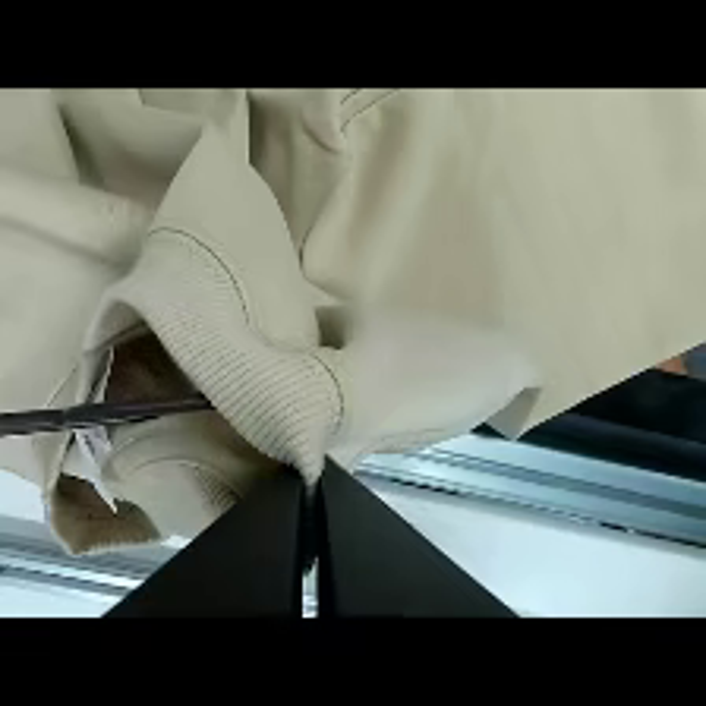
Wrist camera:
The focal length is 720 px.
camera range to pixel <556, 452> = 41.8 cm.
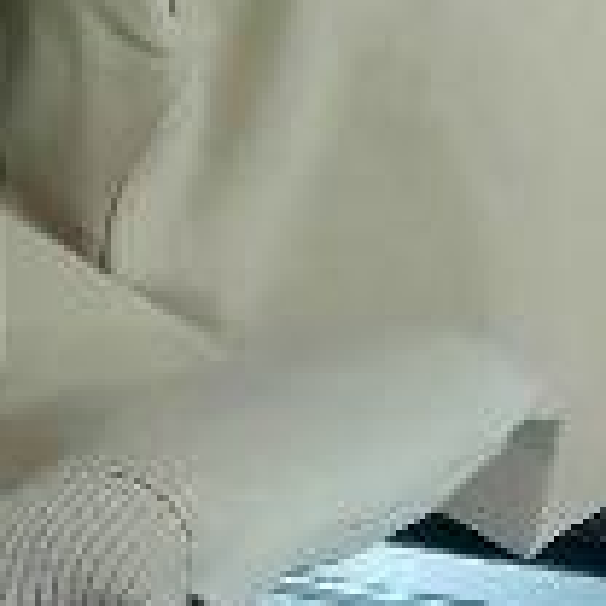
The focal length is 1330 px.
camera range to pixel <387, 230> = 38.1 cm.
